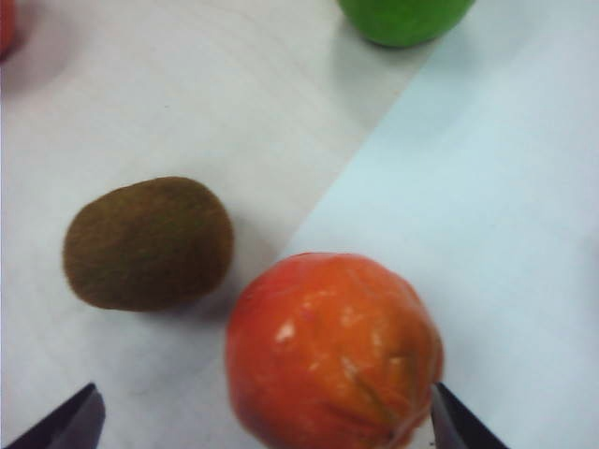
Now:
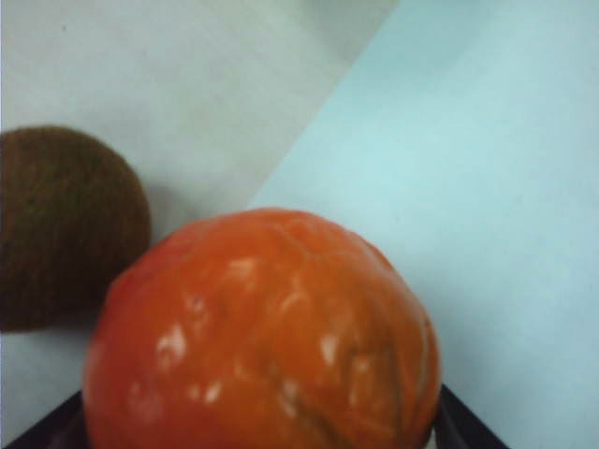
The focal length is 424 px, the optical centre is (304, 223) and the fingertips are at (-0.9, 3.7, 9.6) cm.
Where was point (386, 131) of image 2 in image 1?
[396, 177]
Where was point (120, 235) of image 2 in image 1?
[220, 248]
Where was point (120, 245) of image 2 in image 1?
[220, 254]
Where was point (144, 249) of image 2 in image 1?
[233, 257]
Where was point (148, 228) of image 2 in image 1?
[235, 243]
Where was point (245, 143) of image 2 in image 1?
[296, 187]
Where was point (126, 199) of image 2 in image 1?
[223, 225]
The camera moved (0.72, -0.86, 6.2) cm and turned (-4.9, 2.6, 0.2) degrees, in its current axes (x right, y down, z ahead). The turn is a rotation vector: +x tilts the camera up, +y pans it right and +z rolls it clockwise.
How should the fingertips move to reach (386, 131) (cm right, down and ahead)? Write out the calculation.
In image 1: (396, 177)
Lens distortion: small
With the camera's turn undone = (396, 177) rotated by (4.9, -2.6, -0.2) degrees = (377, 140)
Disparity in x = 377 − 386 = -9 px, too small to triangulate
Depth by eye ≈ 15.3 cm
Right of the camera = (x − centre x) × depth ÷ focal length = (386 − 304) × 15.3 ÷ 424 = 3.0 cm
Down from the camera = (y − centre y) × depth ÷ focal length = (131 − 223) × 15.3 ÷ 424 = -3.3 cm
Offset = (right, down, depth) − fingertips = (3.0, -3.3, 15.3) − (-0.9, 3.7, 9.6) = (3.9, -7.0, 5.7) cm
If I closed now, would that point be between the fingertips? no
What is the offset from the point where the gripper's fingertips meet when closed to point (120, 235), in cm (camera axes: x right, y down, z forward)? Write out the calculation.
In image 1: (220, 248)
Lens distortion: small
With the camera's turn undone = (220, 248) rotated by (4.9, -2.6, -0.2) degrees = (200, 212)
Disparity in x = 200 − 120 = 80 px
Pixels from centre = 200 − 304 = -104 px
Depth = (focal length × move right − pixels from centre × move ahead) ÷ disparity = (424 × 0.72 − (-104) × 6.2) ÷ 80 = (305.28 − (-644.8)) ÷ 80 = 950.08 ÷ 80 = 11.9 cm
Right of the camera = (x − centre x) × depth ÷ focal length = (120 − 304) × 11.9 ÷ 424 = -5.2 cm
Down from the camera = (y − centre y) × depth ÷ focal length = (235 − 223) × 11.9 ÷ 424 = 0.3 cm
Offset = (right, down, depth) − fingertips = (-5.2, 0.3, 11.9) − (-0.9, 3.7, 9.6) = (-4.3, -3.4, 2.3) cm
If I closed now, would that point be between the fingertips? no
